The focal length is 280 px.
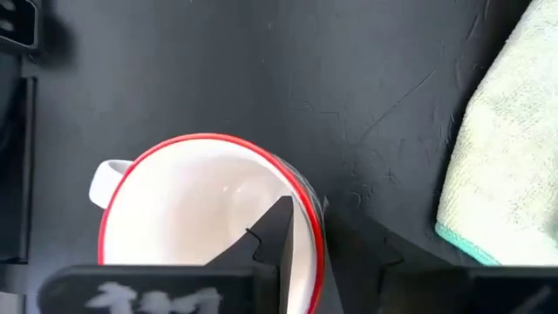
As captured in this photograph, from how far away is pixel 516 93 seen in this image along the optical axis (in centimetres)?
15.2

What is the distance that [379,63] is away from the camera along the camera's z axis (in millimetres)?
191

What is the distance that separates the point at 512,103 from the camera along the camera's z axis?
0.508 feet

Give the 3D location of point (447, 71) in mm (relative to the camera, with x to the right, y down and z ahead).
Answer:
(109, -56, 182)

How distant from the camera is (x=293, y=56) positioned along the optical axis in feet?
0.674

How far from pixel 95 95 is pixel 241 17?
143 millimetres

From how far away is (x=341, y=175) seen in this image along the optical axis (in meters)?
0.192

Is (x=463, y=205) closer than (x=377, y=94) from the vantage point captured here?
Yes

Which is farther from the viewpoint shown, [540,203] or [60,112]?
[60,112]

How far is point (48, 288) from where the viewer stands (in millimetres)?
33

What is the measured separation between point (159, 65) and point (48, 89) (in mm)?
116

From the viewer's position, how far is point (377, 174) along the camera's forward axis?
187 millimetres

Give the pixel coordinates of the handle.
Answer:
(107, 178)

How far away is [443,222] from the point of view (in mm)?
163

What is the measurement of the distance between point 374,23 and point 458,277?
0.196m

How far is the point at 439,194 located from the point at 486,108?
5.7cm

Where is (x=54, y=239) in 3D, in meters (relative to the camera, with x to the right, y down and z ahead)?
(-0.196, 0.070, 0.241)

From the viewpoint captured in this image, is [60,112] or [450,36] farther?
[60,112]
